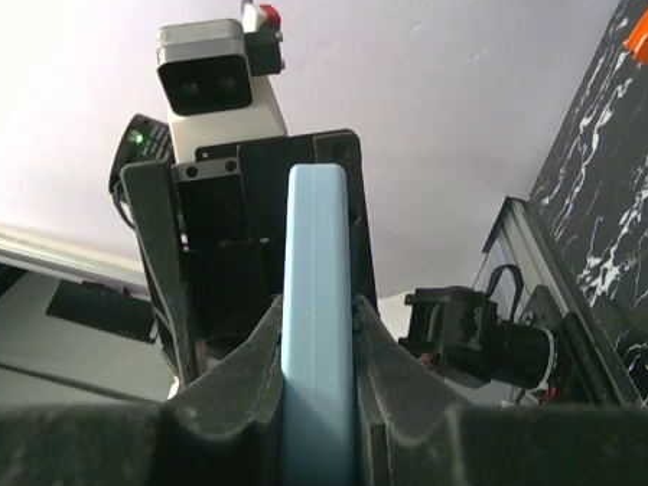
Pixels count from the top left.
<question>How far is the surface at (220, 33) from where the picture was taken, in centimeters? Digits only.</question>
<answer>25.8</answer>
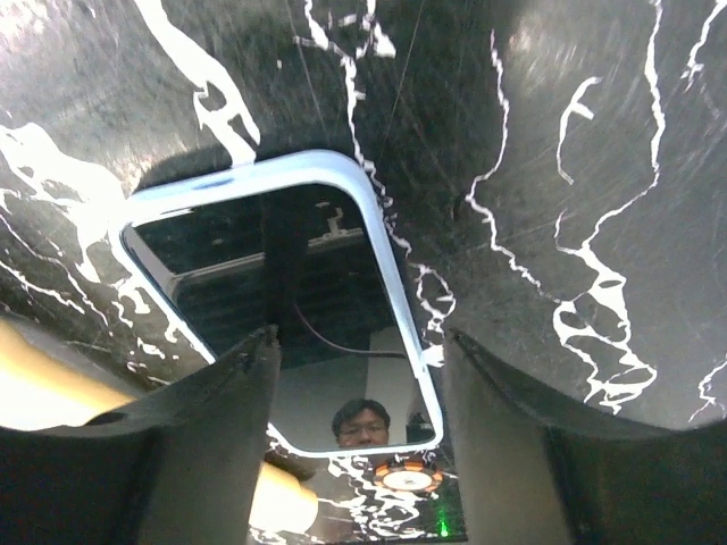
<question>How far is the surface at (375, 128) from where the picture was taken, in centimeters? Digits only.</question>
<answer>11.0</answer>
